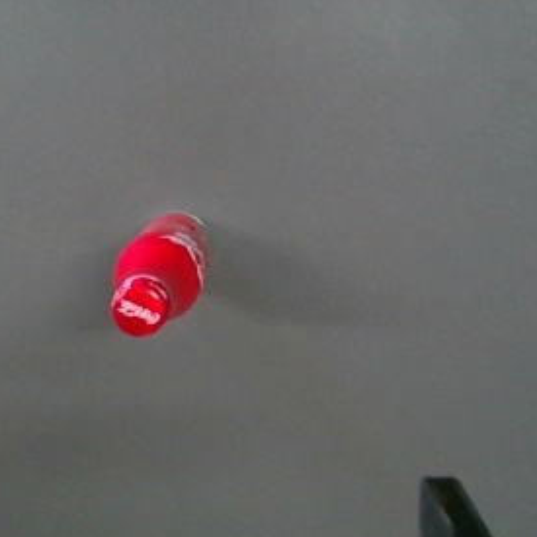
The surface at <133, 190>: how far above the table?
about 0.0 centimetres
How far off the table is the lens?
about 53.3 centimetres
